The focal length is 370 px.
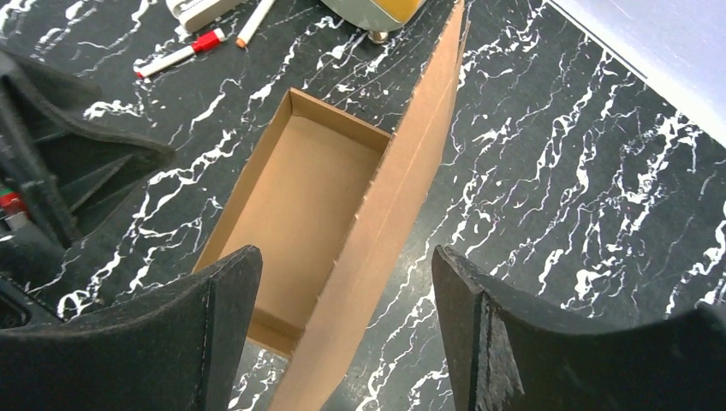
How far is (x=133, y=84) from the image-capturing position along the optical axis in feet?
1.447

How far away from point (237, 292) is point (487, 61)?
488 millimetres

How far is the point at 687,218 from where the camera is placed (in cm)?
51.4

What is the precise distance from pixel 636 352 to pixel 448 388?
1.524 ft

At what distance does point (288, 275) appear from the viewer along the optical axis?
444 millimetres

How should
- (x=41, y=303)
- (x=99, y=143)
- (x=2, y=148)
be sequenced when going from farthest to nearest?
(x=41, y=303) → (x=99, y=143) → (x=2, y=148)

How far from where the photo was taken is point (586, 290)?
0.488 meters

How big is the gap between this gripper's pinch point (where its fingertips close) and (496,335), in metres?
0.079

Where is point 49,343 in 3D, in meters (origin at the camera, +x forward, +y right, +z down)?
(0.048, -0.041, 0.017)

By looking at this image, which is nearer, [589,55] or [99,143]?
[99,143]

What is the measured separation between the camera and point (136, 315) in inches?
3.03

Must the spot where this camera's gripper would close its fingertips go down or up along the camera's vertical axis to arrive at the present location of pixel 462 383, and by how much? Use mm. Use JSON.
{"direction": "down", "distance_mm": 33}

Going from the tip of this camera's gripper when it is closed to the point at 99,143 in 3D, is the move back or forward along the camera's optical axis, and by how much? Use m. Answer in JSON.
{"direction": "forward", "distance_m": 0.040}

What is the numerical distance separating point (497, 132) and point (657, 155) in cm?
23.9

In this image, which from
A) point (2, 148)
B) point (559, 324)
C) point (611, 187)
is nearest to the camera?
point (559, 324)

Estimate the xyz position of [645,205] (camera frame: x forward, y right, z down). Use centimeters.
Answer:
(50.8, 38.9, -0.5)

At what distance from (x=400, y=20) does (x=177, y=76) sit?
0.274 metres

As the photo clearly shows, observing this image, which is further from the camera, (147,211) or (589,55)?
(589,55)

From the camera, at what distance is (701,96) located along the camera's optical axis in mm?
513

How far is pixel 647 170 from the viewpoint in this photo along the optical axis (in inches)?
20.20

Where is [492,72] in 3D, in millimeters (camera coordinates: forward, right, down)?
(498, 174, -185)

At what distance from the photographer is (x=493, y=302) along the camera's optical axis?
0.085 metres

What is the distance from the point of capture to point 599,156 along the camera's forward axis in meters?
0.506

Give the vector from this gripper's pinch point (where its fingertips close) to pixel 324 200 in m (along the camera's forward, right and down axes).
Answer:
(0.307, -0.041, -0.028)

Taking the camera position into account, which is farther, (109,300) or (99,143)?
(109,300)

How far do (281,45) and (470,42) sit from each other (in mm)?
251

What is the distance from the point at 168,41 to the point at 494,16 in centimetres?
42.6
